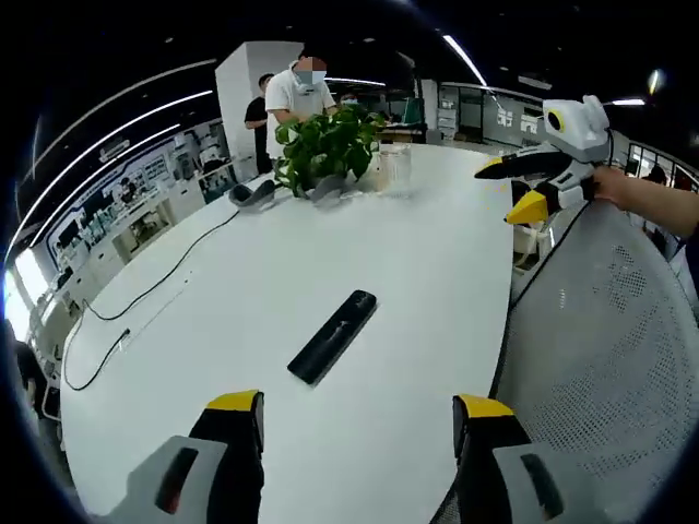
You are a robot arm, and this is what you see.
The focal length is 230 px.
Measure the straight-line distance from the white table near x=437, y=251 to the remote control near x=332, y=336.
(1) 55 cm
(2) 25 cm
(3) 121 cm
Answer: (2)
Judging by the image, how wide do you think the remote control is?
(1) 2 cm
(2) 4 cm
Answer: (2)
Is the potted plant farther from the camera than the remote control, or is it the other way around?
(1) the remote control
(2) the potted plant
Answer: (2)
Could you estimate how far the white table is from the camera?
(1) 20 cm
(2) 41 cm
Answer: (2)
